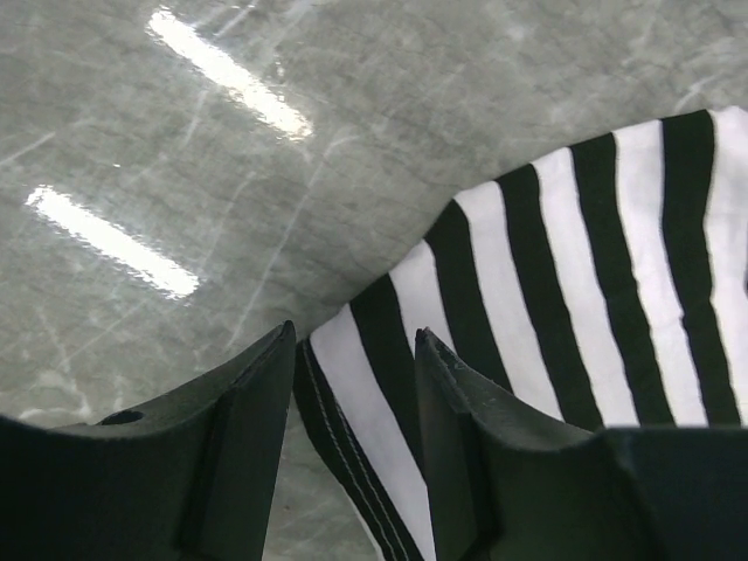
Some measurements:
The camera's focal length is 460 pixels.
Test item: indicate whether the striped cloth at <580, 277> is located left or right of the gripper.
right
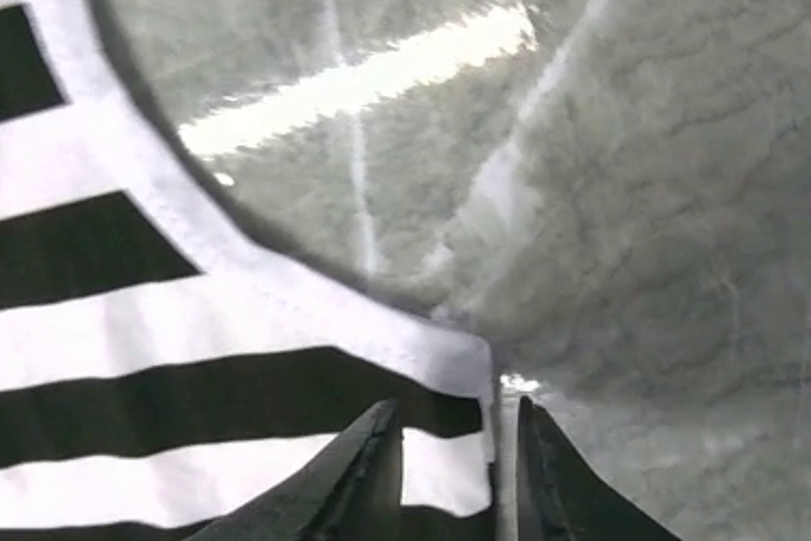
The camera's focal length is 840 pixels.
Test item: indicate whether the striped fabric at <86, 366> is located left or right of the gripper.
left
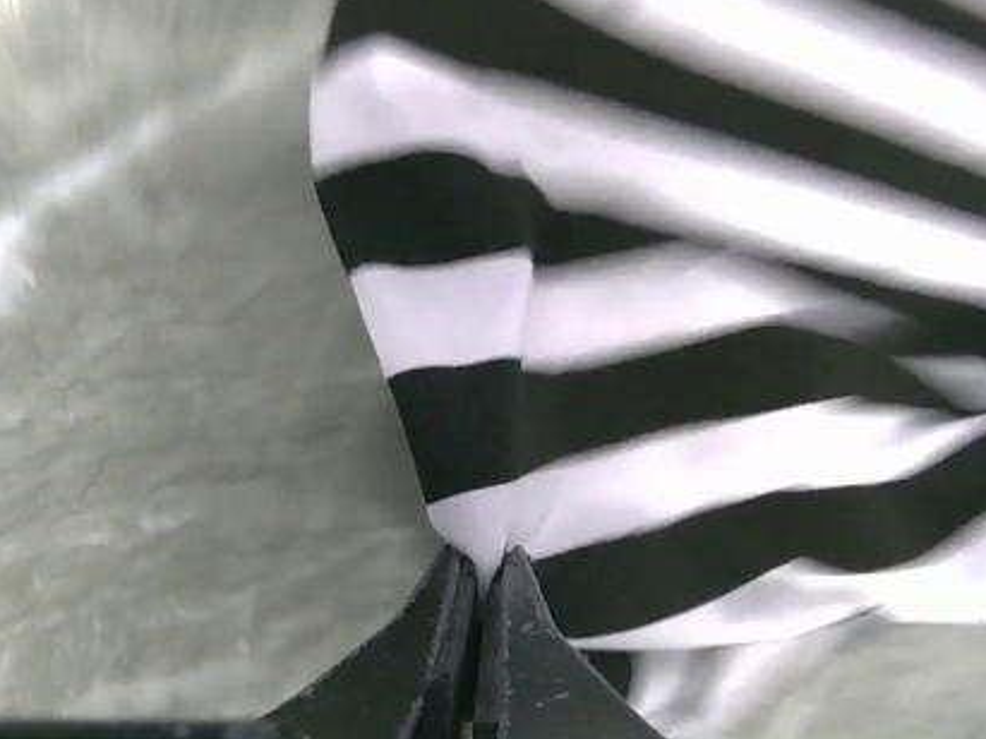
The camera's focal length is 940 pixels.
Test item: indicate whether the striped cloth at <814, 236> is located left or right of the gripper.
right
